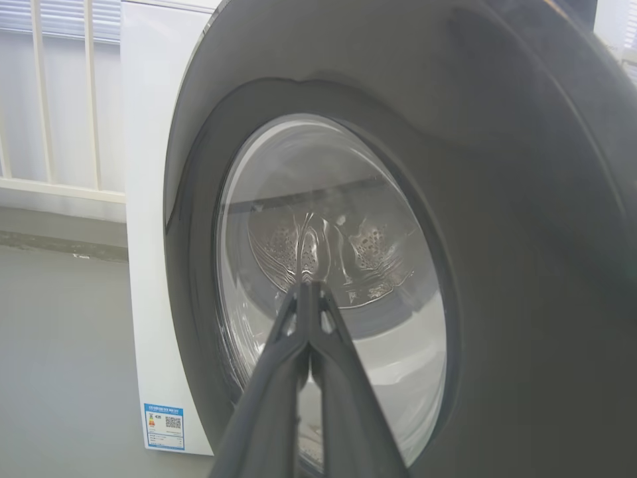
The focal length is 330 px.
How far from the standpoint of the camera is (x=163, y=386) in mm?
497

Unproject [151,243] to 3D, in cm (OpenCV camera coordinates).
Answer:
(-21.1, 0.6, 41.5)

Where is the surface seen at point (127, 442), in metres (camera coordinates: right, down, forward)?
(-0.338, 0.362, 0.578)

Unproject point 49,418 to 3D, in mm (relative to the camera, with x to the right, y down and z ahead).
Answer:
(-500, 335, 595)

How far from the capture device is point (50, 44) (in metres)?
0.961

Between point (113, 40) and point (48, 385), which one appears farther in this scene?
point (113, 40)

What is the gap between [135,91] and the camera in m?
0.349

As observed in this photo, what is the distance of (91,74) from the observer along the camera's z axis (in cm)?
98.2

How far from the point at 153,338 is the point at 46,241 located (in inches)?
40.09

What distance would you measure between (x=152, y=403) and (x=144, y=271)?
22.9 centimetres

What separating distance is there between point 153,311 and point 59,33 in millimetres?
1050

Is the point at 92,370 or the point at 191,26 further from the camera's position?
the point at 92,370

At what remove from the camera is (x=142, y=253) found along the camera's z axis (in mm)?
420

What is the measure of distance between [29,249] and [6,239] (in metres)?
0.083

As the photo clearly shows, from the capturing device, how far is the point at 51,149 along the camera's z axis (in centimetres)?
107.7

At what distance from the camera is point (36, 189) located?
3.731 ft

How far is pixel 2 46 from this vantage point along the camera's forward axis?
961 mm

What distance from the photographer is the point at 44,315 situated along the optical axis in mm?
859

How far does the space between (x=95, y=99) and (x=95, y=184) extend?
28.6 cm

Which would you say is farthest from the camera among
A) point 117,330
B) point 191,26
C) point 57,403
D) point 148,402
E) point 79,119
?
point 79,119

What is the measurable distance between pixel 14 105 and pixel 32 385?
0.934 m

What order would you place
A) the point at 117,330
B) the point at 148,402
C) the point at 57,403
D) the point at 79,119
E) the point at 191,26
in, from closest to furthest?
the point at 191,26 → the point at 148,402 → the point at 57,403 → the point at 117,330 → the point at 79,119
